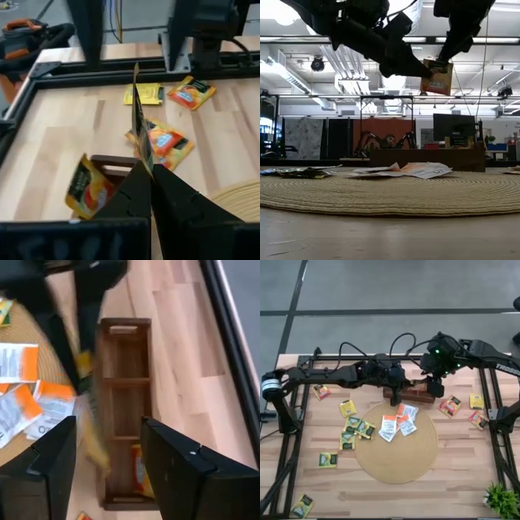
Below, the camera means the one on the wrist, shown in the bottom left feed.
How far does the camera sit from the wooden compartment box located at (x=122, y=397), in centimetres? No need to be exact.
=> about 36 cm
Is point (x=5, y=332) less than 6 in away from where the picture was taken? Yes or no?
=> no
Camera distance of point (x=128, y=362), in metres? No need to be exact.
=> about 0.37 m
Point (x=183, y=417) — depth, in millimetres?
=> about 376 mm
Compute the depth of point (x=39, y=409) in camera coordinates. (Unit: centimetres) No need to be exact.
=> about 32 cm
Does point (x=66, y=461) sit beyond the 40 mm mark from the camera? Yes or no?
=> yes
